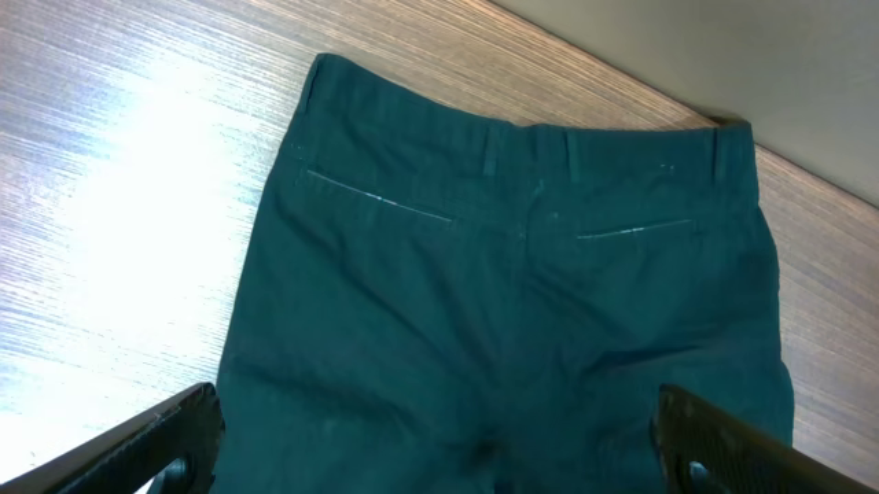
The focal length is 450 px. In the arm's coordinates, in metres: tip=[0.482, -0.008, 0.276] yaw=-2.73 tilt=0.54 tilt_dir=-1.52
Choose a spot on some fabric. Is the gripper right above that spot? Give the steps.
Fabric: pixel (504, 273)
Where the gripper would land: (369, 301)
Gap right in the picture ≈ 0.120 m
Gap up in the picture ≈ 0.024 m
Picture right, in the arm's axes = (cos(yaw), sin(yaw)) = (cos(-2.73), sin(-2.73)) = (-0.916, -0.400)
Picture up, in the arm's axes = (-sin(yaw), cos(yaw)) = (0.400, -0.916)
Move = gap right × picture right + gap up × picture up = 0.120 × (-0.916, -0.400) + 0.024 × (0.400, -0.916) = (-0.100, -0.070) m
Goal = tip + move = (0.482, -0.008) + (-0.100, -0.070) = (0.382, -0.078) m
Distance to move = √((-0.100)² + (-0.070)²) = 0.122 m
Lined up (within 0.02 m)? 0.122 ≥ 0.02, so no
